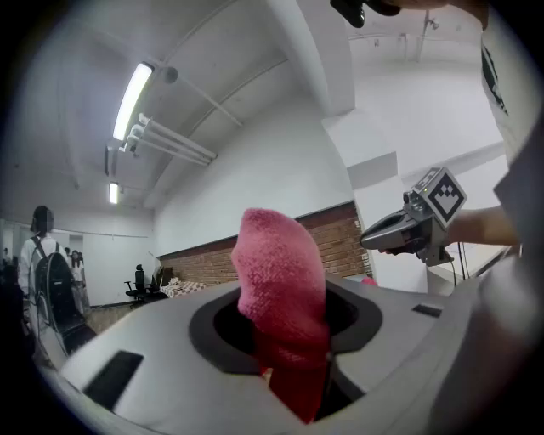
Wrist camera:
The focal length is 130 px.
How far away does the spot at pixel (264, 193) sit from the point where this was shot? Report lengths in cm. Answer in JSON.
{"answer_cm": 135}
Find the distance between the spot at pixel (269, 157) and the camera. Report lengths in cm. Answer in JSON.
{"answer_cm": 138}
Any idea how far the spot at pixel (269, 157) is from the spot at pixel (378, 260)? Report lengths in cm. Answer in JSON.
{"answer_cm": 143}
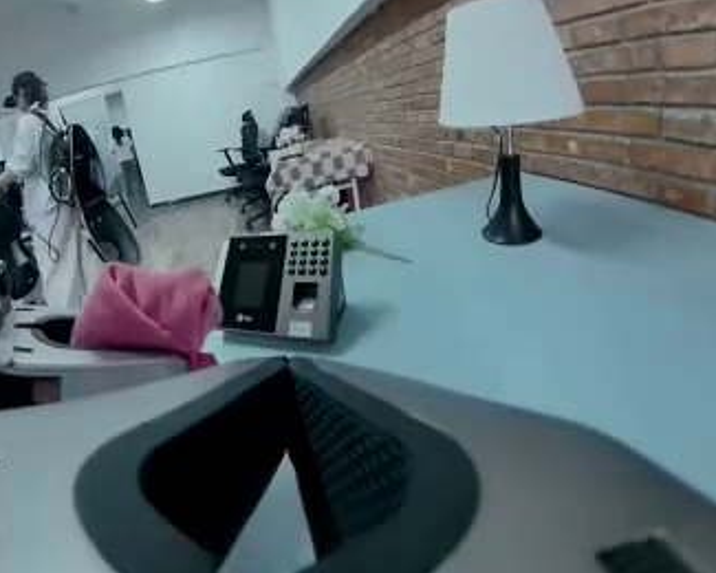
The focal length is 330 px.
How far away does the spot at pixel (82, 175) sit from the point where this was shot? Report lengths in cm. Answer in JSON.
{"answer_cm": 129}
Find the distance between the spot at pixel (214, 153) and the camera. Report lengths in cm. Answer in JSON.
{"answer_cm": 401}
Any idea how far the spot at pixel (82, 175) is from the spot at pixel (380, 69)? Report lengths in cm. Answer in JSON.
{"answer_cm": 167}
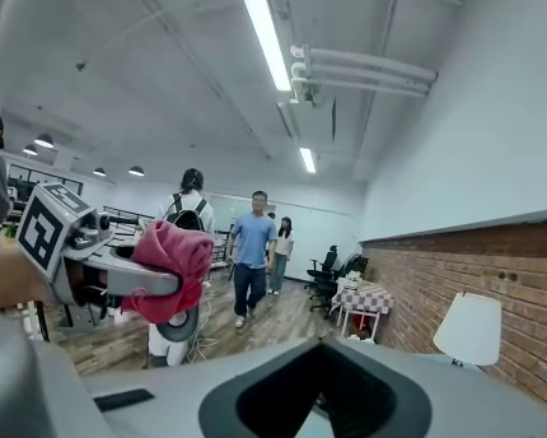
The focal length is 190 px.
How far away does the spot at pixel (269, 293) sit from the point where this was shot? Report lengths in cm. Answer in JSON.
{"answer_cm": 360}
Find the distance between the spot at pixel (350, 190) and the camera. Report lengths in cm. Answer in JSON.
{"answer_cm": 462}
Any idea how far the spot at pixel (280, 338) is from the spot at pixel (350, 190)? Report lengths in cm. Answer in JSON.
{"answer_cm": 389}
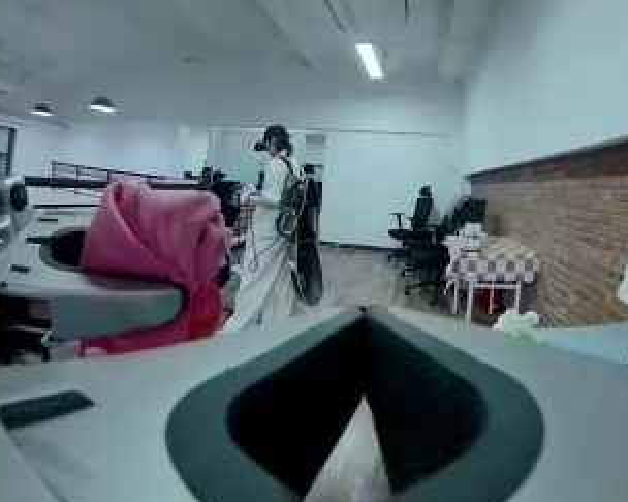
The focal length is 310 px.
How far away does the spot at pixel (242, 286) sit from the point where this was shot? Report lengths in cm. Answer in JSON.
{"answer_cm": 221}
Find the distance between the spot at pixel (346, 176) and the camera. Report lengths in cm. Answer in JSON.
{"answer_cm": 500}
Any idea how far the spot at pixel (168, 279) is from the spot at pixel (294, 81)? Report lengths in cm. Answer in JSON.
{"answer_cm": 547}
